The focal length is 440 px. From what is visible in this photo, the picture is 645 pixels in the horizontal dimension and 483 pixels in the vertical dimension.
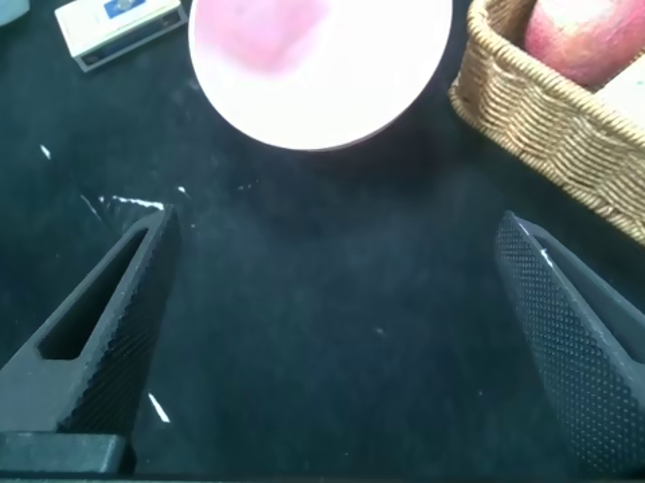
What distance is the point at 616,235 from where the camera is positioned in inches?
10.26

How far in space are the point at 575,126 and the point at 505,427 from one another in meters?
0.16

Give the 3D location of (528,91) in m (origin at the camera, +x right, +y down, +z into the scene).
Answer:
(0.113, -0.082, 0.244)

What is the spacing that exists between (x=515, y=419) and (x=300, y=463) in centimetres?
11.5

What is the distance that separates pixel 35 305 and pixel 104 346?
0.25m

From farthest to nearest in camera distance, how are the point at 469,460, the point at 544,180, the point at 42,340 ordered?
the point at 544,180
the point at 469,460
the point at 42,340

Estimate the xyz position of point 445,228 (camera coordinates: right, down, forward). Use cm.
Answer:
(7.6, -0.8, 27.3)

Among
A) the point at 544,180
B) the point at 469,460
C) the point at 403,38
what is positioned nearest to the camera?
the point at 469,460

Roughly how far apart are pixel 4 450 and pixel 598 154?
0.27 meters

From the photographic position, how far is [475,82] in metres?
0.27

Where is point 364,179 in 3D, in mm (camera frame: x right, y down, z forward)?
(28, -41, 291)

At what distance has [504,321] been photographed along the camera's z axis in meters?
0.25

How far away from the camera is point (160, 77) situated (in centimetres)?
34.4

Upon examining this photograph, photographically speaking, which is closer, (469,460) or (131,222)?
(469,460)

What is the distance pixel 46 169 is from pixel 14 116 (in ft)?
0.22

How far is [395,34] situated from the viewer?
0.826 ft

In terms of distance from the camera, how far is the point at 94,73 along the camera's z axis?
352 mm

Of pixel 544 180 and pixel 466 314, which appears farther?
pixel 544 180

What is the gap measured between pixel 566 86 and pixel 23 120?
0.38 m

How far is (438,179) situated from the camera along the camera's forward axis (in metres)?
0.29

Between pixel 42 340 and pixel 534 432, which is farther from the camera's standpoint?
pixel 534 432

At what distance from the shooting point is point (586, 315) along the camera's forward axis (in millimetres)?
89

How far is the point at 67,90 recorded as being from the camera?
13.70 inches
